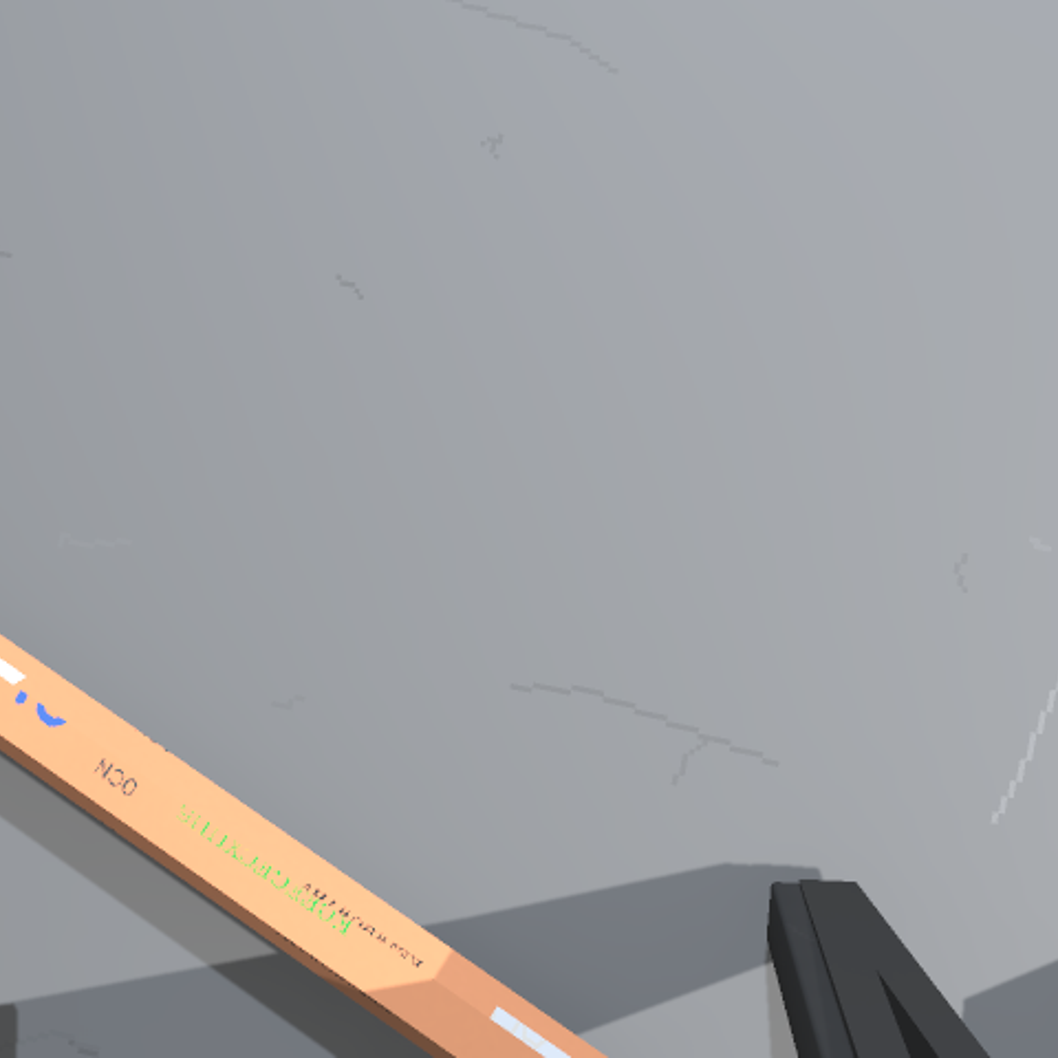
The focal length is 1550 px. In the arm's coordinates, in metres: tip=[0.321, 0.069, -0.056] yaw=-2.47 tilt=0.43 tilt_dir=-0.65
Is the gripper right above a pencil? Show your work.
Pencil: at (87, 750)
Where the gripper would land: (390, 890)
Error right in the image ~ -0.024 m
Error up in the image ~ 0.011 m
Image right, in the arm's axes = (cos(yaw), sin(yaw)) = (cos(-2.47), sin(-2.47)) = (-0.783, -0.622)
Image up, in the arm's axes = (-sin(yaw), cos(yaw)) = (0.622, -0.783)
Move = error right * image right + error up * image up = -0.024 * (-0.783, -0.622) + 0.011 * (0.622, -0.783) = (0.026, 0.006) m
Goal = tip + move = (0.321, 0.069) + (0.026, 0.006) = (0.347, 0.075) m
Length of the move = sqrt(0.026**2 + 0.006**2) = 0.027 m
Lined up (within 0.02 m)? 0.027 >= 0.02, so no
